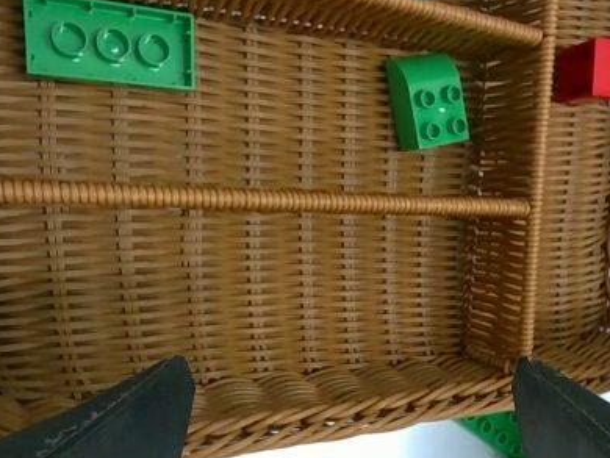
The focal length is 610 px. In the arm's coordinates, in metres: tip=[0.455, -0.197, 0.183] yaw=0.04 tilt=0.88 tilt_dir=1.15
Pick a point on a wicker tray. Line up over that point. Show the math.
Wicker tray: pixel (75, 233)
Where the gripper would land: (202, 305)
Offset right in the picture ≈ -0.053 m
Offset up in the picture ≈ 0.034 m
Picture right, in the arm's axes = (cos(yaw), sin(yaw)) = (cos(0.04), sin(0.04)) = (0.999, 0.040)
Picture up, in the arm's axes = (-sin(yaw), cos(yaw)) = (-0.040, 0.999)
Move = offset right * picture right + offset up * picture up = -0.053 * (0.999, 0.040) + 0.034 * (-0.040, 0.999) = (-0.054, 0.032) m
Goal = tip + move = (0.455, -0.197) + (-0.054, 0.032) = (0.401, -0.165) m
Distance to move = sqrt((-0.054)^2 + 0.032^2) = 0.063 m
Lined up before the move (within 0.02 m)? 0.063 >= 0.02, so no
